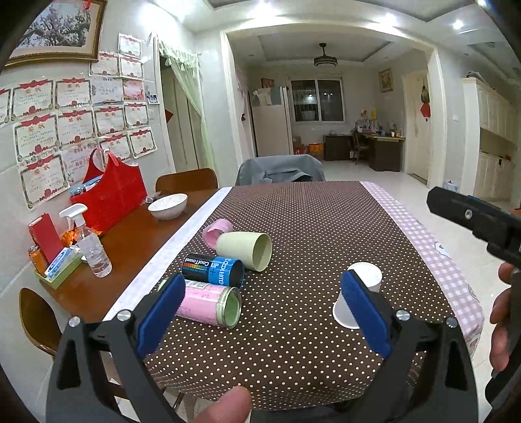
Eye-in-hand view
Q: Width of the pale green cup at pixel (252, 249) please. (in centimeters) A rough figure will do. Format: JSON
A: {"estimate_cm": 6}
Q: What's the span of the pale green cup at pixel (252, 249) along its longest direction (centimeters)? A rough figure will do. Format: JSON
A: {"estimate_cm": 12}
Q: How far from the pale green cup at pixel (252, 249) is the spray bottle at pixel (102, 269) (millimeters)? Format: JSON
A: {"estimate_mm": 441}
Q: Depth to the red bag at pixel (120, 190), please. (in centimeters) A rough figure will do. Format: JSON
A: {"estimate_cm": 79}
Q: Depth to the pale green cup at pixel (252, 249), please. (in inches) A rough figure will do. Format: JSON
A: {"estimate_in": 15}
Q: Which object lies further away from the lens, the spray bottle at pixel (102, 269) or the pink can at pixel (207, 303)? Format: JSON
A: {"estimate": "spray bottle"}
